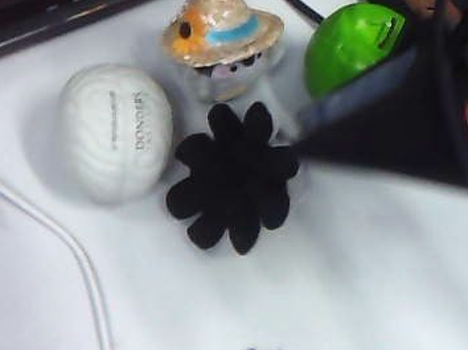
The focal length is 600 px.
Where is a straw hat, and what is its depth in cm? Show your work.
Position in the image: (214, 31)
Opposite edges: (182, 12), (251, 53)
Span in the image = sqrt((251 - 182)**2 + (53 - 12)**2) = 80 px
Actual span ~ 4.8 cm
Depth = focal length * actual span / span in the image = 600 * 4.8 / 80 = 36.0 cm
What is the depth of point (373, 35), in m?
0.394
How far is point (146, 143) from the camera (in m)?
0.310
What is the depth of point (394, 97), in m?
0.249
